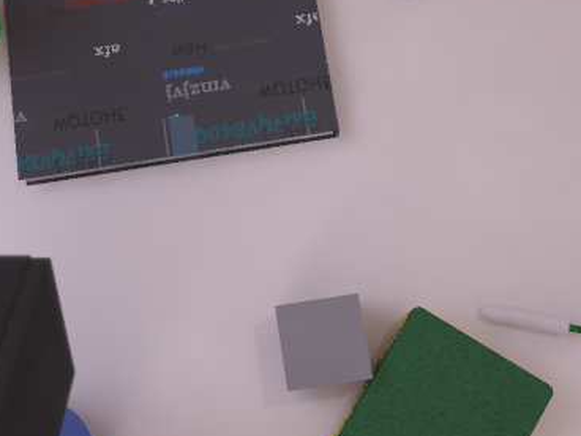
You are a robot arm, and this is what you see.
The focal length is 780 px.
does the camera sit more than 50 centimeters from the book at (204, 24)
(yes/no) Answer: No
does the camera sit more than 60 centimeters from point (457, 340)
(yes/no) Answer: No
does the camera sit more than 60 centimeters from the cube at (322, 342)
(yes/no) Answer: No
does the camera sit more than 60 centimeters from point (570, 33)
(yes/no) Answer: No
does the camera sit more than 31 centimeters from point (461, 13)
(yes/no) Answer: Yes
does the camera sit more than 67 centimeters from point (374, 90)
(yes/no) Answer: No
